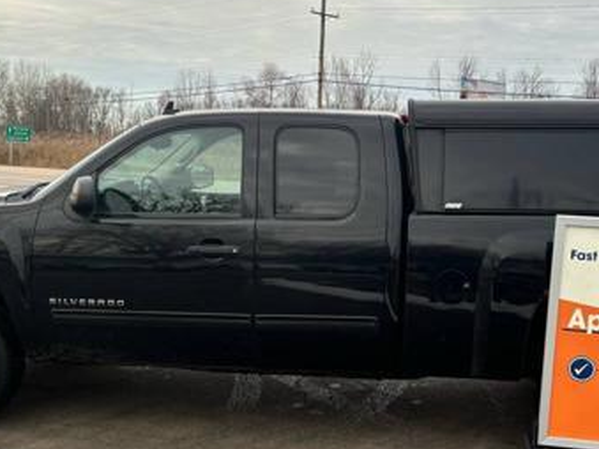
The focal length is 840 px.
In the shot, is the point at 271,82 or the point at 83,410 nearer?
the point at 83,410

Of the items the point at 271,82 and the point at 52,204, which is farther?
the point at 271,82

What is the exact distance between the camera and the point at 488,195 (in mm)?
4420

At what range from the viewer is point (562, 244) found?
407cm

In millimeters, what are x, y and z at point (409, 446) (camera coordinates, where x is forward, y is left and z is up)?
(4812, -640, -1295)

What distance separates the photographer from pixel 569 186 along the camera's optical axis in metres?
4.32

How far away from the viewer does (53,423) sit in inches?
202

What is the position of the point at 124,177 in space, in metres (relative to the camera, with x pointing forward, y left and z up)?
(4.87, 1.00, 0.27)

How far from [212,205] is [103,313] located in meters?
0.88

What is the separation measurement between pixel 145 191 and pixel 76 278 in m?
0.63

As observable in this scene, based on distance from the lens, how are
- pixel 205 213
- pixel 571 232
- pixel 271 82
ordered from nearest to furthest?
pixel 571 232 → pixel 205 213 → pixel 271 82

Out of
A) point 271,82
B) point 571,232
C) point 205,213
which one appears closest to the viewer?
point 571,232

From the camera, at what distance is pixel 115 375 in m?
6.18

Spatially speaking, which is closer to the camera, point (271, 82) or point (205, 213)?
point (205, 213)

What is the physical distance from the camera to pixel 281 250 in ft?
15.3

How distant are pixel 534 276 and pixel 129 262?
7.35 ft

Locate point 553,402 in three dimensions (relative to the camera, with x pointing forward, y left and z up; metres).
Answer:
(4.24, -1.32, -0.92)

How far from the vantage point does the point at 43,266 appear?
16.0 ft

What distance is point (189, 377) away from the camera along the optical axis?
6.10 metres

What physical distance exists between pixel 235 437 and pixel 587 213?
7.77 feet

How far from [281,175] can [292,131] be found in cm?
27

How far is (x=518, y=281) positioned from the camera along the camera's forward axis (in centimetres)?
441

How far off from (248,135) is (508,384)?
2831 mm
